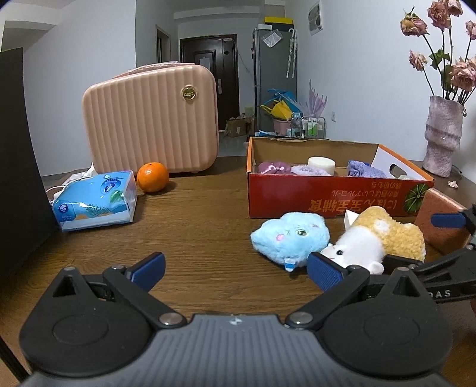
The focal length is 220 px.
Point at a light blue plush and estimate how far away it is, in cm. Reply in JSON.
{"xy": [288, 239], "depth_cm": 22.4}
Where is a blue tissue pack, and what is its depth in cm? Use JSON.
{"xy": [104, 199], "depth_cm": 29.2}
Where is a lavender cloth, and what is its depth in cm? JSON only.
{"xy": [356, 168], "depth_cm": 38.4}
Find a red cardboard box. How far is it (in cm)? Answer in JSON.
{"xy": [273, 195], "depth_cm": 30.1}
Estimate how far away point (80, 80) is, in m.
2.030
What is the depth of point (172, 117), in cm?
41.2
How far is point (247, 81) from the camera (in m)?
4.197
